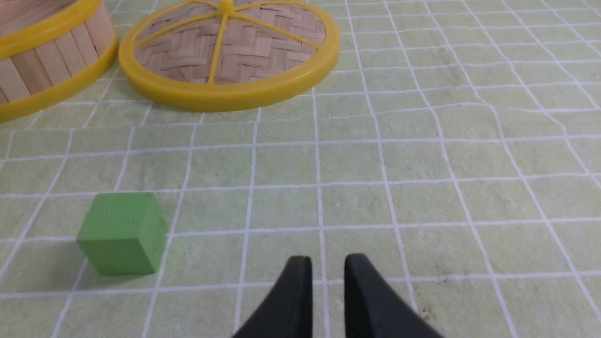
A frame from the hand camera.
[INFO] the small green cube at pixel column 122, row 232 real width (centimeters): 5.0
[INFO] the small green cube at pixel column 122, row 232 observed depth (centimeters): 23.1
